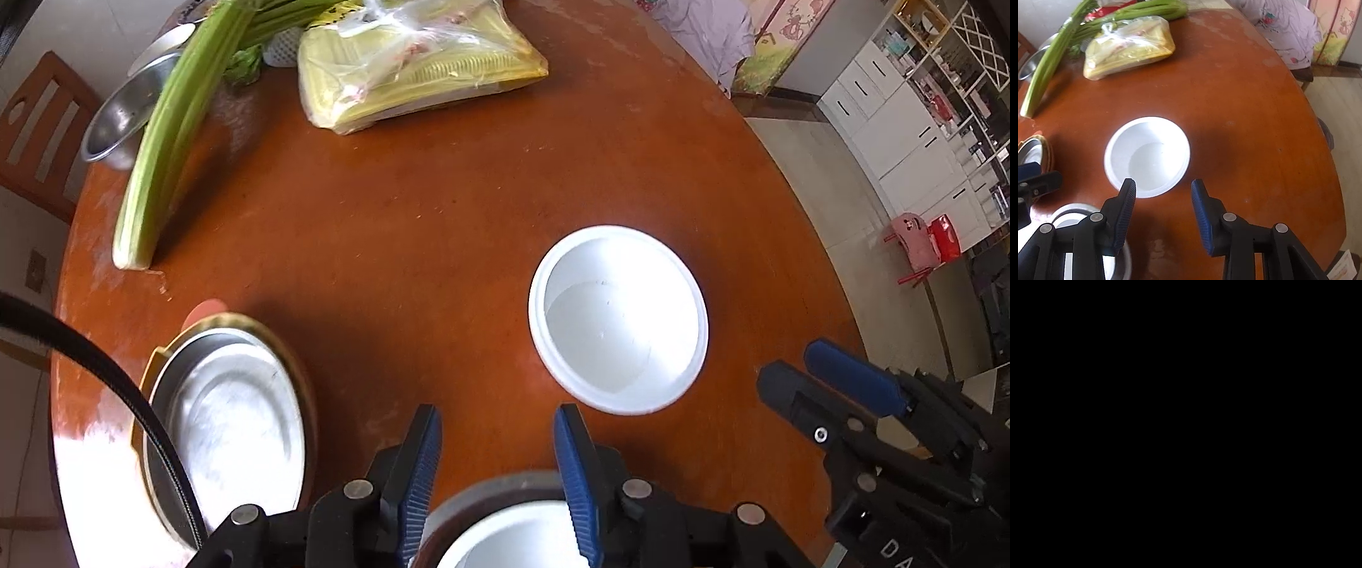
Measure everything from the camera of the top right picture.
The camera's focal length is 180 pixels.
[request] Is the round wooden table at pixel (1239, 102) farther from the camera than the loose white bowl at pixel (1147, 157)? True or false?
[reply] True.
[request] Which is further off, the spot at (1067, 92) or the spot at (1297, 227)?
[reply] The more distant is the spot at (1067, 92).
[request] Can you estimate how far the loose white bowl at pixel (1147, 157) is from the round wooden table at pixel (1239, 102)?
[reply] My estimate is 18.9cm.
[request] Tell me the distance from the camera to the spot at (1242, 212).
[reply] 22.3cm from the camera.
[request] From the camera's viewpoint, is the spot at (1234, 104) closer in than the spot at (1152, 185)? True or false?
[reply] False.
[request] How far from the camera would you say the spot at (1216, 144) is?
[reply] Maybe 27.1cm.
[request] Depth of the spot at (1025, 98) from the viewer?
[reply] Roughly 28.6cm.
